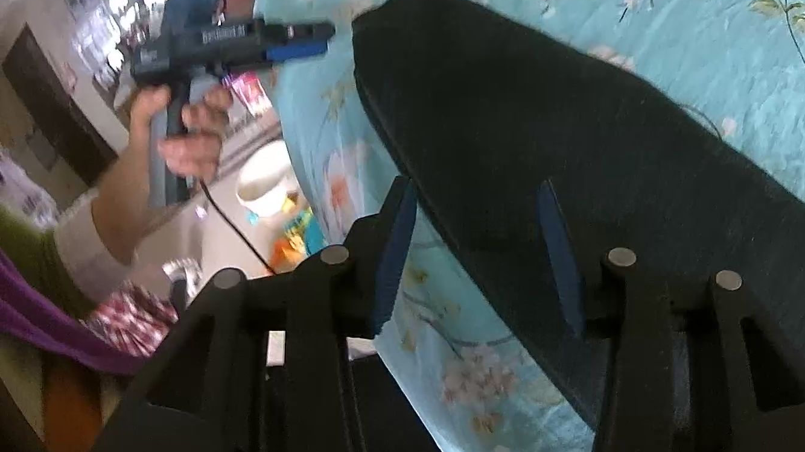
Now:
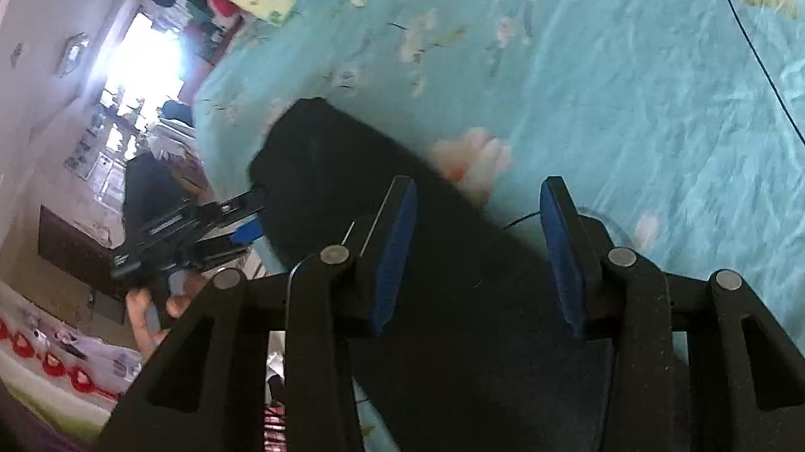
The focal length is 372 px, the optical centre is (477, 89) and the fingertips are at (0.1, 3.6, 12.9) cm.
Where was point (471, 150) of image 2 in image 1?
[601, 57]
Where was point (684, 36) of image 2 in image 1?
[759, 34]
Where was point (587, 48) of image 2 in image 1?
[695, 23]
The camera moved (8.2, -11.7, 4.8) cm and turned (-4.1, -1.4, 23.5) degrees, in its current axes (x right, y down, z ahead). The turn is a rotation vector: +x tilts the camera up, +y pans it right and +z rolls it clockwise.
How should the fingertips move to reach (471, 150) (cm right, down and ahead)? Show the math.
Match in image 1: (601, 57)
Lens distortion: small
Corrected for the turn = (601, 57) rotated by (4.1, 1.4, -23.5) degrees = (584, -20)
Parallax in y = -20 − 150 = -170 px
Pixels from centre = -20 − 89 = -109 px
Depth = (focal length × move down − pixels from centre × move ahead) / parallax = (372 × (-11.7) − (-109) × 4.8) / (-170) = (-4352.4 − (-523.2)) / (-170) = -3829.2 / (-170) = 22.5 cm
Right of the camera = (x − centre x) × depth / focal length = (471 − 477) × 22.5 / 372 = -0.4 cm
Down from the camera = (y − centre y) × depth / focal length = (150 − 89) × 22.5 / 372 = 3.7 cm
Offset = (right, down, depth) − fingertips = (-0.4, 3.7, 22.5) − (0.1, 3.6, 12.9) = (-0.5, 0.1, 9.6) cm
Would the fingertips close on that exact spot? no
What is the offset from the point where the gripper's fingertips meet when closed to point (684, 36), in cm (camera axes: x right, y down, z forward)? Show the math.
Match in image 1: (759, 34)
Lens distortion: too large to triangulate
Estimated depth ≈ 16.8 cm
Right of the camera ≈ 10.6 cm
Down from the camera ≈ -2.7 cm
Offset = (right, down, depth) − fingertips = (10.6, -2.7, 16.8) − (0.1, 3.6, 12.9) = (10.5, -6.3, 3.9) cm
Would the fingertips close on that exact spot? no
